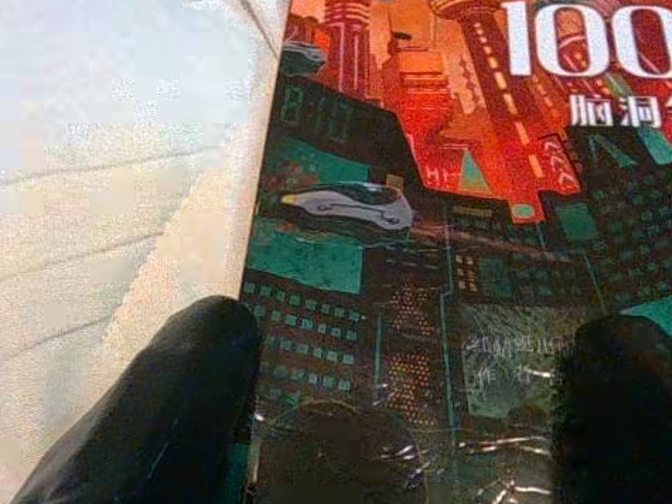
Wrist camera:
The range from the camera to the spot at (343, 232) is 11.3 centimetres.
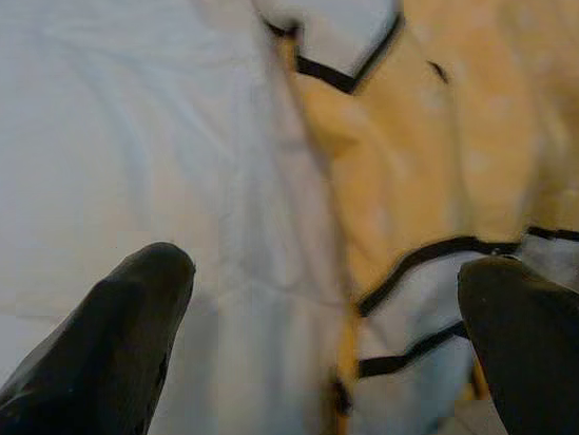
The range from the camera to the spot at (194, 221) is 17.4 centimetres.
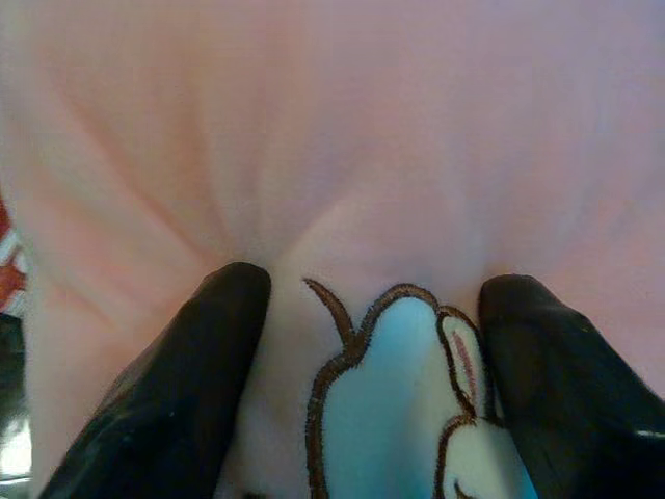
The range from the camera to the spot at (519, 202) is 9.3 centimetres.
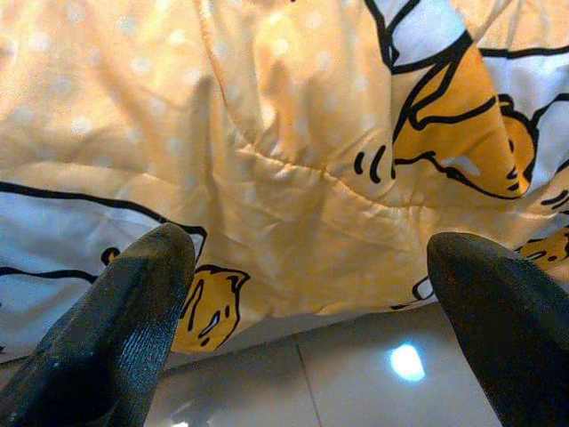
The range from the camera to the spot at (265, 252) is 31.8 centimetres.
